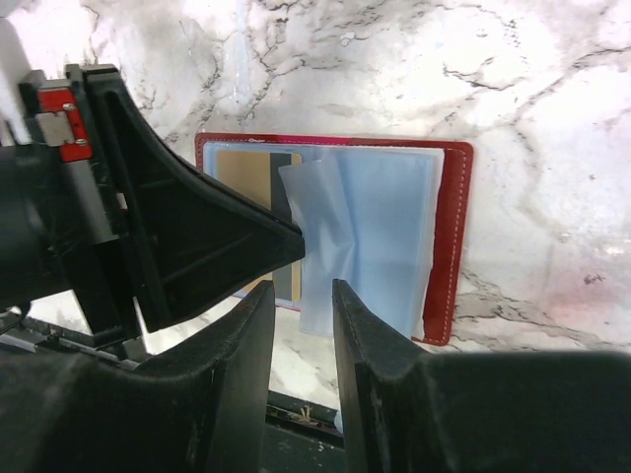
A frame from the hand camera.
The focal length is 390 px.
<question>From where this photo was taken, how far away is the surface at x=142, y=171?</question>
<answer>139 millimeters or so.</answer>
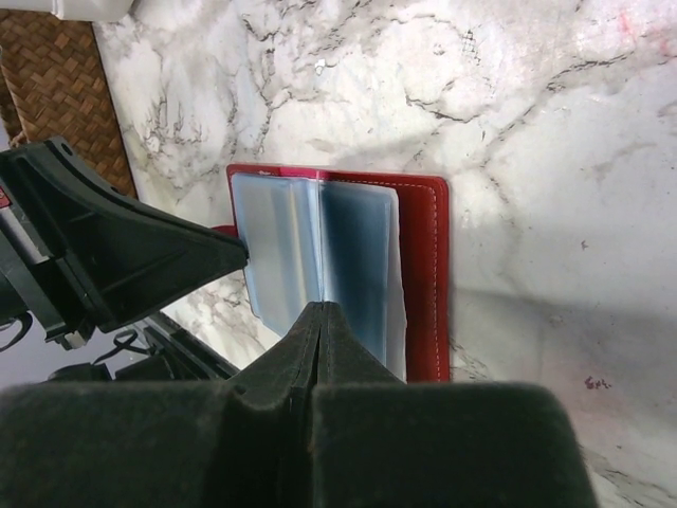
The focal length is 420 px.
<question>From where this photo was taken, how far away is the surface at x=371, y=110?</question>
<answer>162 millimeters or so.</answer>
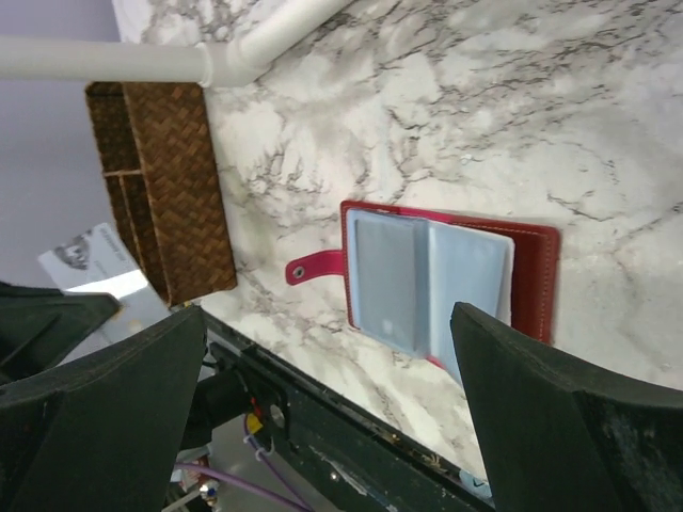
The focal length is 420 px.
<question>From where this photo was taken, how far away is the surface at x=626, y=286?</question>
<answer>185 millimeters or so.</answer>
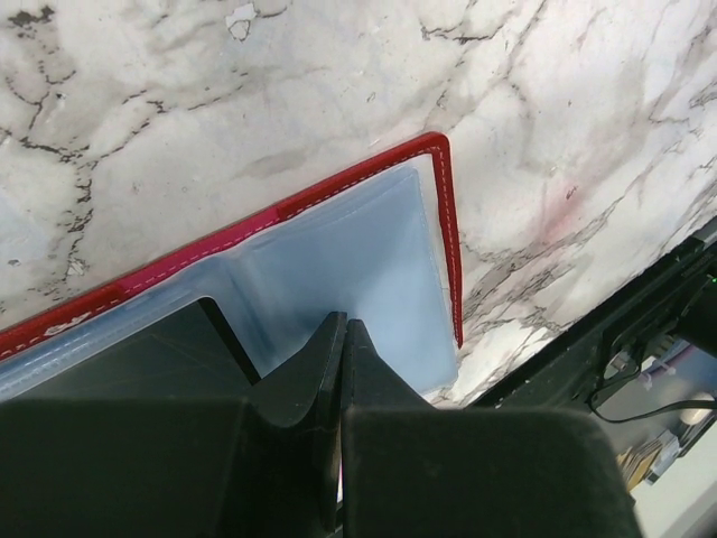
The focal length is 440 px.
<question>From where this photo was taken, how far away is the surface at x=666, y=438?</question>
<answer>606 millimeters or so.</answer>
